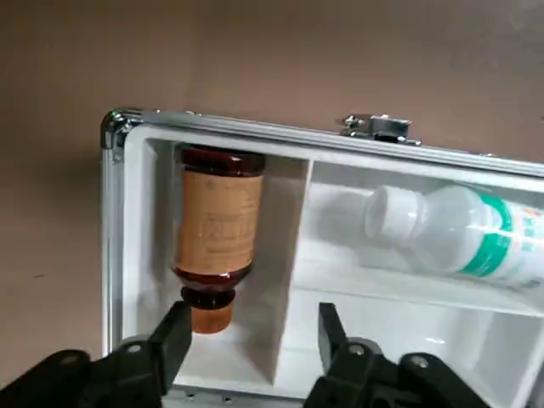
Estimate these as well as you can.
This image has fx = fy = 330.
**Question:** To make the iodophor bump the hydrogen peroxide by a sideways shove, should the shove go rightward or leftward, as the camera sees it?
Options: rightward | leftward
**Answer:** rightward

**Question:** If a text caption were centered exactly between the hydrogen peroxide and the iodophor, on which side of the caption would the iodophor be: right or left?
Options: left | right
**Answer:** left

